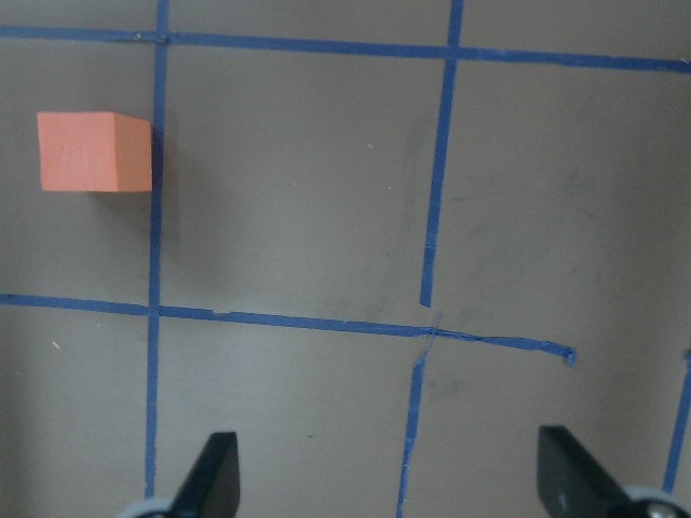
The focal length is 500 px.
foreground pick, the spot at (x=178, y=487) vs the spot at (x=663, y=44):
The spot at (x=663, y=44)
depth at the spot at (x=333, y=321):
45.0 centimeters
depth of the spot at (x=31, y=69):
43.3 centimeters
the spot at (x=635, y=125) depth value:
40.9 centimeters
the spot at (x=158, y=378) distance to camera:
46.8 centimeters
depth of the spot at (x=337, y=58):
41.6 centimeters
